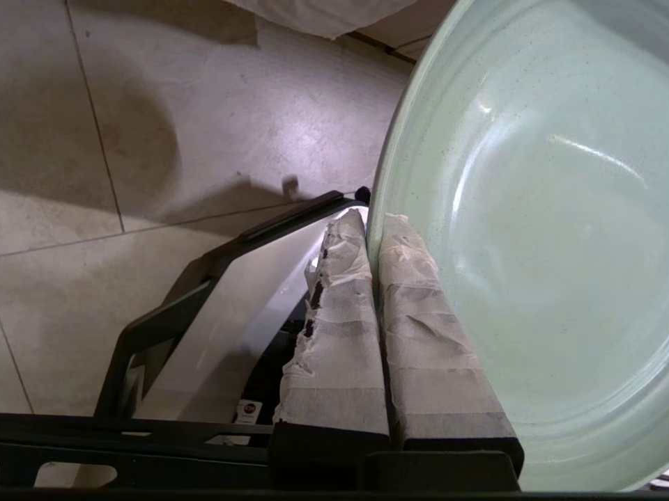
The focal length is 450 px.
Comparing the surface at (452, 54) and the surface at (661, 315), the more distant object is the surface at (661, 315).
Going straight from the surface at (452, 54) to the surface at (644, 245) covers 11.4 cm.
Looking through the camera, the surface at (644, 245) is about 17.9 cm away.
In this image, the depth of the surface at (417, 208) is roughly 14.7 cm.
